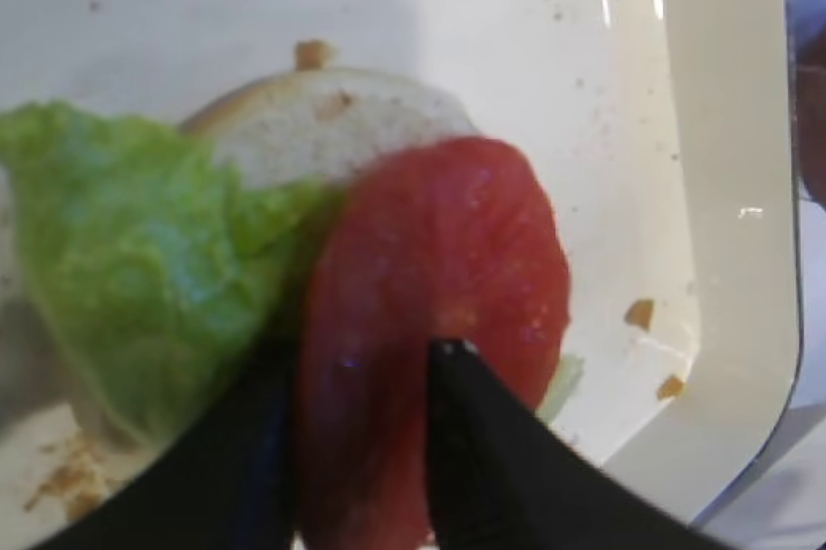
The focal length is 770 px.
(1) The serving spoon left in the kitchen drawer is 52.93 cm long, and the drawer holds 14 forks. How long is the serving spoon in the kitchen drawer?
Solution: 52.93 cm
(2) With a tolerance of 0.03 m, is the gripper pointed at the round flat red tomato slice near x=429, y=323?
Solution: yep
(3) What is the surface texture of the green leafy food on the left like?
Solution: Crinkled and ruffled
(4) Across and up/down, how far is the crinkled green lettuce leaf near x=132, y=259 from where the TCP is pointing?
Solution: 0.031 m left, 0.028 m up
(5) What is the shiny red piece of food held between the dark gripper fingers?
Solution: It is a slice of tomato.
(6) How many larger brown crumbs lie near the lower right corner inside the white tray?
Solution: Two
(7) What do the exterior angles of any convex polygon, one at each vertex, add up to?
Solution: 360 degrees
